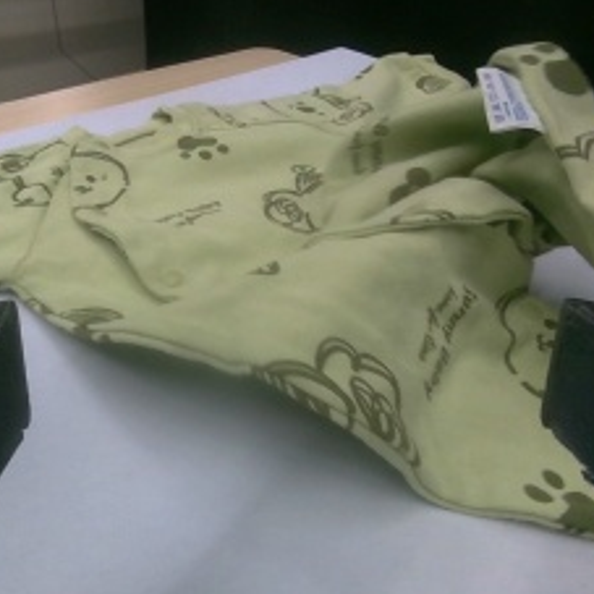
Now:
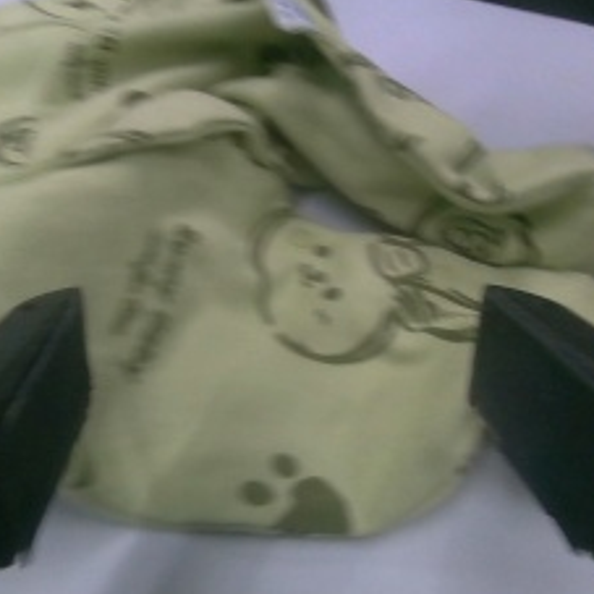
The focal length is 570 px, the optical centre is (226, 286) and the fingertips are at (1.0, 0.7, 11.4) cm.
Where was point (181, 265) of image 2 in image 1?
[460, 317]
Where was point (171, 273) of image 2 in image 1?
[452, 321]
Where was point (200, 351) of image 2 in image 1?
[473, 386]
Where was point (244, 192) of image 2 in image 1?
[501, 268]
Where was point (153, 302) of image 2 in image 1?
[442, 341]
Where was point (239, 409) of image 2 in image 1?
[505, 433]
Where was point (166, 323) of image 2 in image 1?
[447, 358]
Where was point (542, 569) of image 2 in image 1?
out of view
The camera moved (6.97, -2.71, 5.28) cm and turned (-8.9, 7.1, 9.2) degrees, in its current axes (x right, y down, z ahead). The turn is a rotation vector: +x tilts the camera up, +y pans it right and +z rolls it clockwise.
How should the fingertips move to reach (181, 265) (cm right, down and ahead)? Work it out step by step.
Same point in image 1: (460, 317)
Lens distortion: small
With the camera's turn undone = (460, 317) rotated by (8.9, -7.1, -9.2) degrees = (378, 198)
Parallax in x = 378 - 181 = 197 px
Pixels from centre = 378 - 226 = 152 px
Depth = (focal length * move right - pixels from centre * move ahead) / parallax = (570 * 6.97 - 152 * 5.28) / 197 = (3972.9 - 802.56) / 197 = 3170.34 / 197 = 16.1 cm
Right of the camera = (x - centre x) * depth / focal length = (181 - 226) * 16.1 / 570 = -1.3 cm
Down from the camera = (y - centre y) * depth / focal length = (265 - 286) * 16.1 / 570 = -0.6 cm
From the fingertips = (right, down, depth) - fingertips = (-1.3, -0.6, 16.1) - (1.0, 0.7, 11.4) = (-2.3, -1.3, 4.7) cm
Would the fingertips close on that exact spot? no
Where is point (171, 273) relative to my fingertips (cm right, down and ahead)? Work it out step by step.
Same point in image 1: (452, 321)
Lens distortion: small
With the camera's turn undone = (452, 321) rotated by (8.9, -7.1, -9.2) degrees = (371, 203)
Parallax in x = 371 - 171 = 200 px
Pixels from centre = 371 - 226 = 145 px
Depth = (focal length * move right - pixels from centre * move ahead) / parallax = (570 * 6.97 - 145 * 5.28) / 200 = (3972.9 - 765.6) / 200 = 3207.3 / 200 = 16.0 cm
Right of the camera = (x - centre x) * depth / focal length = (171 - 226) * 16.0 / 570 = -1.5 cm
Down from the camera = (y - centre y) * depth / focal length = (273 - 286) * 16.0 / 570 = -0.4 cm
From the fingertips = (right, down, depth) - fingertips = (-1.5, -0.4, 16.0) - (1.0, 0.7, 11.4) = (-2.5, -1.1, 4.6) cm
Would the fingertips close on that exact spot? no
